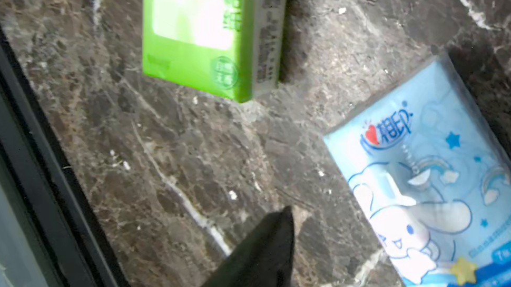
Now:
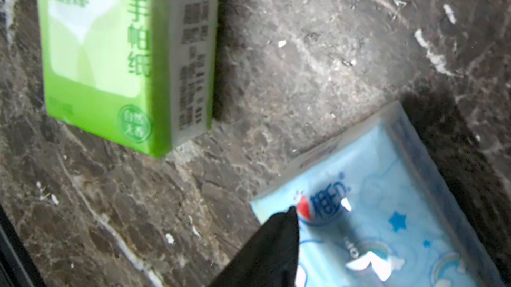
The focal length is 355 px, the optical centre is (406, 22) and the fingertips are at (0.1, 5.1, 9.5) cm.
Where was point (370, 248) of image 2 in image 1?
[429, 165]
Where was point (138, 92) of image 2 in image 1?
[230, 45]
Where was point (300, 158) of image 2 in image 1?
[359, 106]
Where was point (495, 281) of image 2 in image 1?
out of view
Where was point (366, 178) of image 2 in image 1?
[426, 104]
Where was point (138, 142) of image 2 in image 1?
[226, 89]
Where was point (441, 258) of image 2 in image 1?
[489, 171]
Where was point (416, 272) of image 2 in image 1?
[469, 184]
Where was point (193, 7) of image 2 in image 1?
out of view
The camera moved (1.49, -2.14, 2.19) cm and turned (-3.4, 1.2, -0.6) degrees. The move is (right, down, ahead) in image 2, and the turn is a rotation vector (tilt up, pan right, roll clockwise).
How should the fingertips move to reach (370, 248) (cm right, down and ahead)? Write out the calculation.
Same point in image 1: (429, 165)
Lens distortion: small
With the camera's turn undone = (429, 165) rotated by (3.4, -1.2, 0.6) degrees = (420, 141)
Parallax in y = 141 − 248 = -107 px
Pixels from centre = 141 − 22 = 119 px
Depth = (focal length × move down − pixels from centre × move ahead) / parallax = (355 × (-2.14) − 119 × 2.19) / (-107) = (-759.7 − 260.61) / (-107) = -1020.31 / (-107) = 9.5 cm
Right of the camera ≈ -1.0 cm
Down from the camera ≈ 5.6 cm
Offset = (right, down, depth) − fingertips = (-1.0, 5.6, 9.5) − (0.1, 5.1, 9.5) = (-1.1, 0.5, 0.0) cm
Between the fingers? yes
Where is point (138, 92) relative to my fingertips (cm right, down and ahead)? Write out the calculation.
Same point in image 1: (230, 45)
Lens distortion: small
With the camera's turn undone = (230, 45) rotated by (3.4, -1.2, 0.6) degrees = (221, 22)
Parallax in x = 221 − 138 = 83 px
Pixels from centre = 221 − 406 = -185 px
Depth = (focal length × move right − pixels from centre × move ahead) / parallax = (355 × 1.49 − (-185) × 2.19) / 83 = (528.95 − (-405.15)) / 83 = 934.1 / 83 = 11.3 cm
Right of the camera = (x − centre x) × depth / focal length = (138 − 406) × 11.3 / 355 = -8.5 cm
Down from the camera = (y − centre y) × depth / focal length = (92 − 22) × 11.3 / 355 = 2.2 cm
Offset = (right, down, depth) − fingertips = (-8.5, 2.2, 11.3) − (0.1, 5.1, 9.5) = (-8.6, -2.9, 1.8) cm
Between the fingers? no
